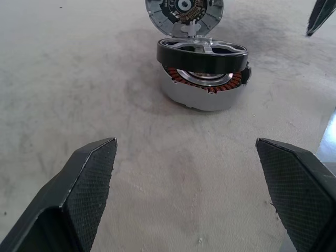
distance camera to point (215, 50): 20 cm
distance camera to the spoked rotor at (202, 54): 17 cm
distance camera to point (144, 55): 25 cm
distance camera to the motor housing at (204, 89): 18 cm
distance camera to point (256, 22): 34 cm
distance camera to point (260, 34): 31 cm
